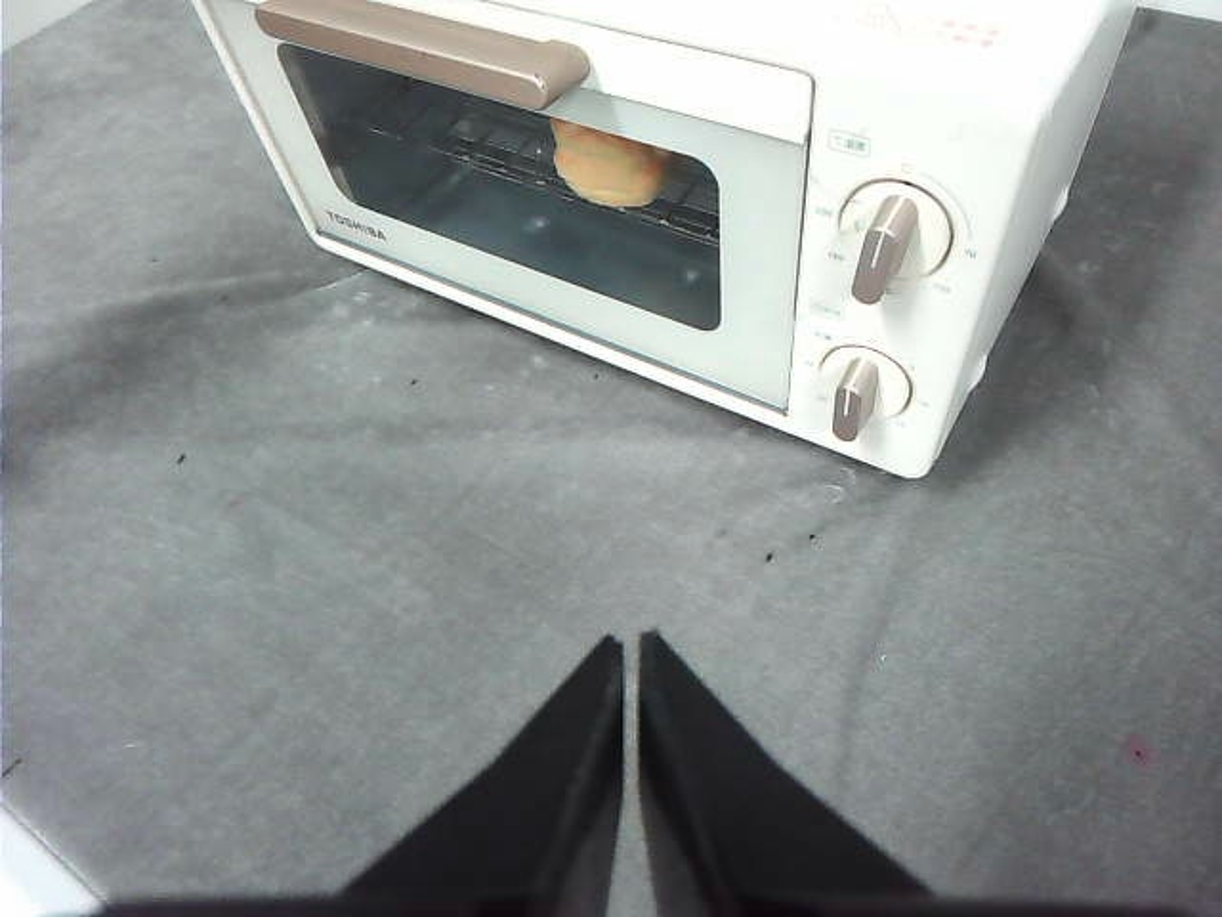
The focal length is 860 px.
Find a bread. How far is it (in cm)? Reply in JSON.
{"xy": [608, 170], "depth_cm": 35.7}
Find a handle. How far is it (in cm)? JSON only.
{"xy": [482, 62], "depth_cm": 29.6}
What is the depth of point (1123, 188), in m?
0.51
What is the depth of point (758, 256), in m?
0.33
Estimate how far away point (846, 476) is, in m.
0.41
